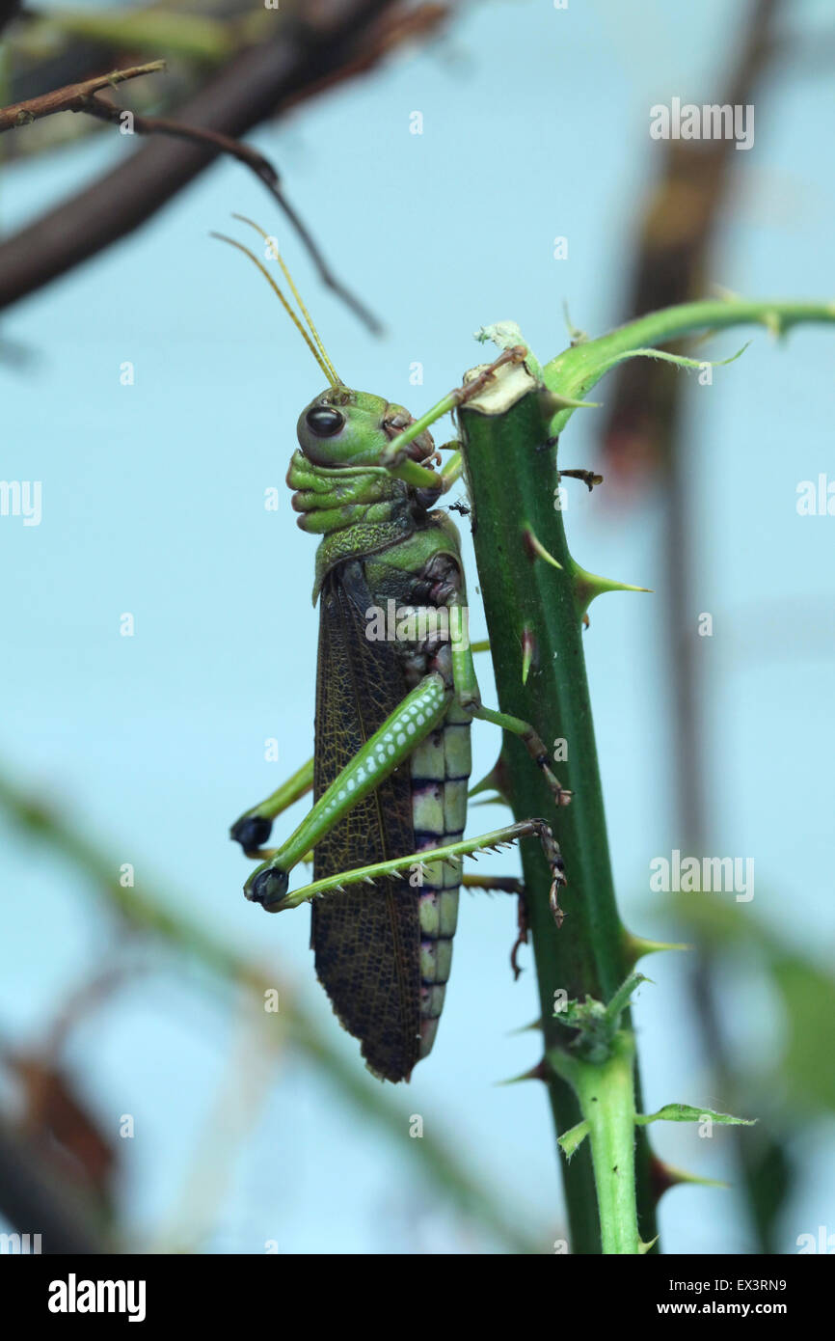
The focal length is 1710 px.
In terms of distance from the camera, does the spot at (543, 810) exceed the spot at (389, 815)?
No
What's the distance to the green grasshopper at (385, 716) from the camera position, in cm? Digits only.
16.1
For this image, determine the depth of the spot at (390, 540). Measure in cm. Digits only.
16.2
Could you estimate how far the spot at (64, 235) is from the camera, in cm? Digits only.
15.0
